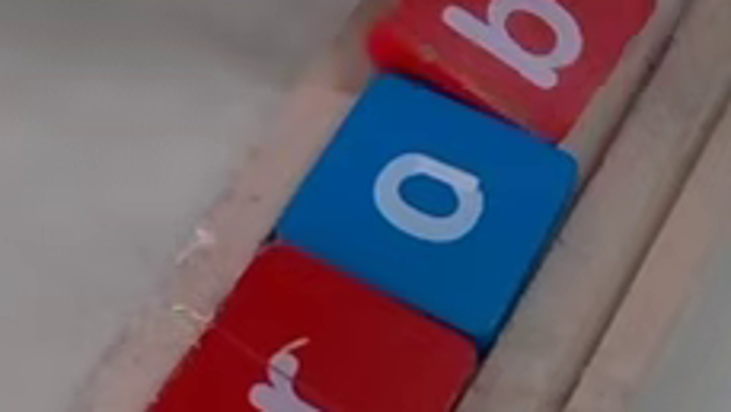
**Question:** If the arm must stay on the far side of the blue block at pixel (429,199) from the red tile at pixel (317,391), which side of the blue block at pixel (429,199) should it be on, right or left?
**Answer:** right

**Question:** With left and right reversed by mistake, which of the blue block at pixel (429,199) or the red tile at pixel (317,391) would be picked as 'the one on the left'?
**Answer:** the blue block

